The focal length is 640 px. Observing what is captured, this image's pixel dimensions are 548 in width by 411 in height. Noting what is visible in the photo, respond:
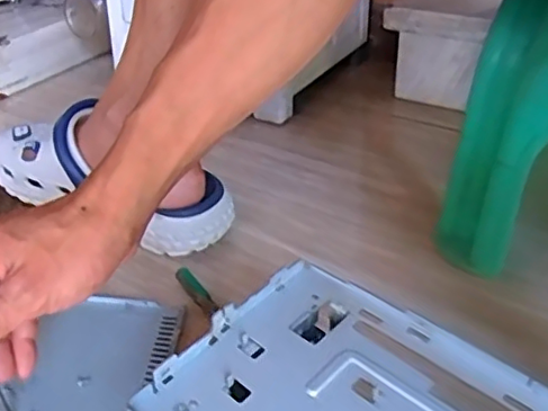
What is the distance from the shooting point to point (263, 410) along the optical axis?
252 millimetres

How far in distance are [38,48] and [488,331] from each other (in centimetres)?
69.8

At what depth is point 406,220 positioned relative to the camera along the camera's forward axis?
646 mm

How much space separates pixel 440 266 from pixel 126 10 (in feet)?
1.658

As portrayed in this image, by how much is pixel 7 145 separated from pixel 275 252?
296 millimetres

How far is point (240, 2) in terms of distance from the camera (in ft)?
1.155

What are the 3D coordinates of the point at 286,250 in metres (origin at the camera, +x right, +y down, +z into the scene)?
(0.009, 0.039, 0.609)

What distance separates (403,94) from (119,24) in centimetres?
38.6

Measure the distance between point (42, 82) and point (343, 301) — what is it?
756 mm

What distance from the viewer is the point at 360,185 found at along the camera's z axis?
701 millimetres

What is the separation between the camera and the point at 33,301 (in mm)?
349

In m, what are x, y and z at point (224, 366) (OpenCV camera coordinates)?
(-0.021, 0.062, 0.265)

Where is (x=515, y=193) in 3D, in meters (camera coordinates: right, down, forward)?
(0.173, -0.013, 0.507)

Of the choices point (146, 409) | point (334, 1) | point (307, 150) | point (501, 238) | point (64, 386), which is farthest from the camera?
point (307, 150)

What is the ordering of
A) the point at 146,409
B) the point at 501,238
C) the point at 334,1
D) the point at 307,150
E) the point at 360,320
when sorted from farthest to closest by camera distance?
the point at 307,150
the point at 501,238
the point at 334,1
the point at 360,320
the point at 146,409

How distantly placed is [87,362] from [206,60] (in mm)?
251

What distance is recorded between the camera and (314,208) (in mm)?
660

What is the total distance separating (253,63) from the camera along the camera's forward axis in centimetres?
36.9

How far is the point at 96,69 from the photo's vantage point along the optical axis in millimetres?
969

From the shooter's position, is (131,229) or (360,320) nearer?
(360,320)

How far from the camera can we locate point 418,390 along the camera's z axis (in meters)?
0.262

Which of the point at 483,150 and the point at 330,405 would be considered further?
the point at 483,150
